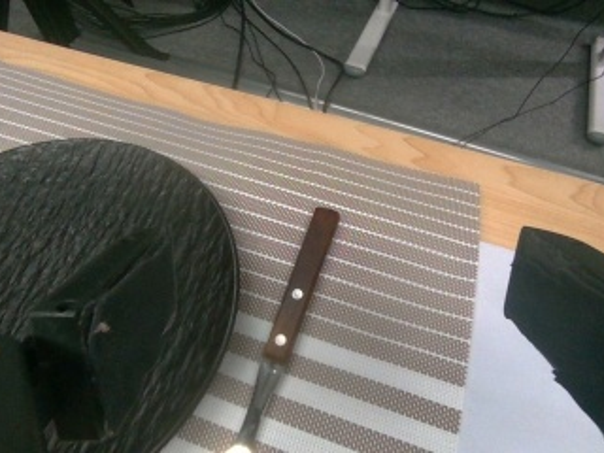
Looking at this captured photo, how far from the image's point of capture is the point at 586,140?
3.914 feet

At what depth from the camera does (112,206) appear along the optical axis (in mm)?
247

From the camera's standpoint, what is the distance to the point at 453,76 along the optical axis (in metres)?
1.321

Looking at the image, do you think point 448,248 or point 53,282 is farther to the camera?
point 448,248

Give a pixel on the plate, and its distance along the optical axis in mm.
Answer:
[21, 246], 234 mm

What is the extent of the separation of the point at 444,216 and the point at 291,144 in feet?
0.409

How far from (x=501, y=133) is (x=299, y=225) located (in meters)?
1.139

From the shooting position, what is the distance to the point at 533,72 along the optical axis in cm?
134.2

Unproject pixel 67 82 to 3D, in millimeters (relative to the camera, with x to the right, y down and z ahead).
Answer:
(-204, -126, 353)

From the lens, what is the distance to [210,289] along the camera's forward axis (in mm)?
215

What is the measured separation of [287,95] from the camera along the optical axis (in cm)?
126.4

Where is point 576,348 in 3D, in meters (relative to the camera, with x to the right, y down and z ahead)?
(0.050, 0.022, 0.075)

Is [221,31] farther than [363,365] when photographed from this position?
Yes

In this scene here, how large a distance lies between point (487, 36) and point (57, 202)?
157.8 centimetres

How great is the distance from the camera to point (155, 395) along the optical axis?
7.40 inches

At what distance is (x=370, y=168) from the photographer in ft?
0.991

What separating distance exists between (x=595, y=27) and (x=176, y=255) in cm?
185.5

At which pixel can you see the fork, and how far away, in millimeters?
[284, 327], 215 millimeters
